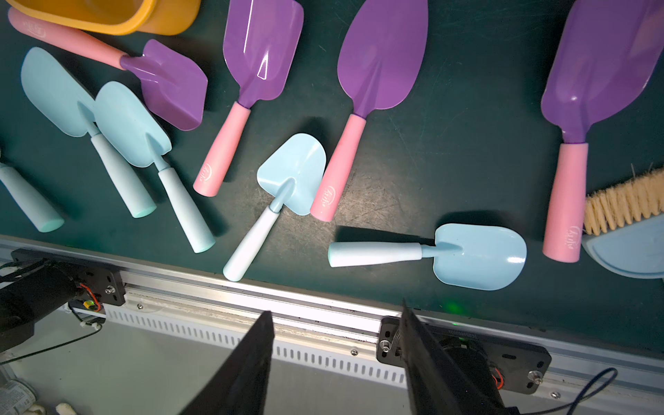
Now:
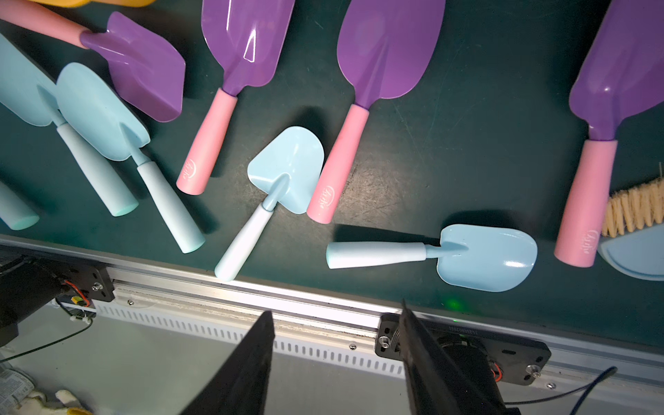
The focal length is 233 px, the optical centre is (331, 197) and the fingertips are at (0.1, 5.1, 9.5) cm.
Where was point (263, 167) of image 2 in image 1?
[272, 171]
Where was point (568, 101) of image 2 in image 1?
[540, 109]
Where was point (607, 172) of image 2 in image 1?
[582, 172]
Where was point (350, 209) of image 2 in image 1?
[350, 211]
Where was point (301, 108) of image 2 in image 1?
[306, 118]
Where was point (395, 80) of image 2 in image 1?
[389, 92]
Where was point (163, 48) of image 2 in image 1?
[189, 68]
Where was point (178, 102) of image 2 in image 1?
[199, 114]
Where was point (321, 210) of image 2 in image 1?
[323, 208]
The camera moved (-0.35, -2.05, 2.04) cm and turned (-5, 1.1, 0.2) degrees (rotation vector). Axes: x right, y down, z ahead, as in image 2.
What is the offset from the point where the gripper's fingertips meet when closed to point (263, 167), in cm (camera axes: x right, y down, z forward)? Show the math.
In image 1: (272, 171)
Lens distortion: small
Corrected for the turn = (272, 171) rotated by (5, -1.1, -0.2) degrees = (266, 150)
Disparity in y = 150 - 167 = -17 px
Pixels from centre = 150 - 197 = -47 px
Depth = (focal length · move down - pixels from centre · move ahead) / disparity = (233 · (-2.05) - (-47) · 2.04) / (-17) = (-477.65 - (-95.88)) / (-17) = -381.77 / (-17) = 22.5 cm
Right of the camera ≈ -6.6 cm
Down from the camera ≈ -2.6 cm
From the fingertips = (right, down, depth) - fingertips = (-6.6, -2.6, 22.5) - (0.1, 5.1, 9.5) = (-6.7, -7.7, 13.0) cm
If I closed now, would that point be between the fingertips? no
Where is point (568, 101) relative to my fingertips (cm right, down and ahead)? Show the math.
In image 1: (540, 109)
Lens distortion: small
Corrected for the turn = (540, 109) rotated by (5, -1.1, -0.2) degrees = (539, 86)
Disparity in x = 539 - 568 = -29 px
Pixels from centre = 539 - 331 = 208 px
Depth = (focal length · move right - pixels from centre · move ahead) / disparity = (233 · (-0.35) - 208 · 2.04) / (-29) = (-81.55 - 424.32) / (-29) = -505.87 / (-29) = 17.4 cm
Right of the camera ≈ 17.7 cm
Down from the camera ≈ -6.6 cm
From the fingertips = (right, down, depth) - fingertips = (17.7, -6.6, 17.4) - (0.1, 5.1, 9.5) = (17.6, -11.7, 7.9) cm
If I closed now, would that point be between the fingertips? no
